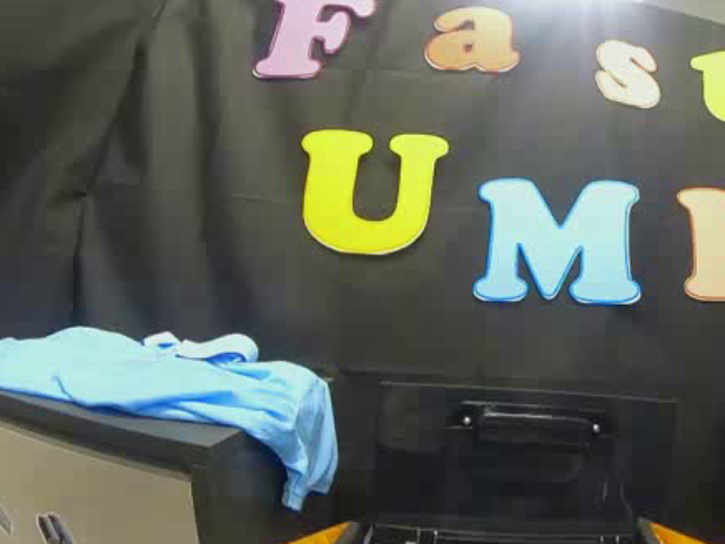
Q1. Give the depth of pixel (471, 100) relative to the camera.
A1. 47.0 inches.

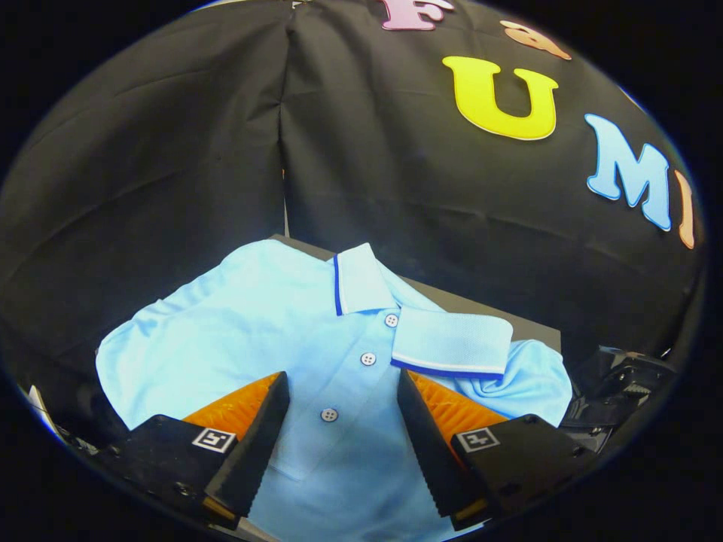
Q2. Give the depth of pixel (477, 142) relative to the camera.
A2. 20.2 inches.

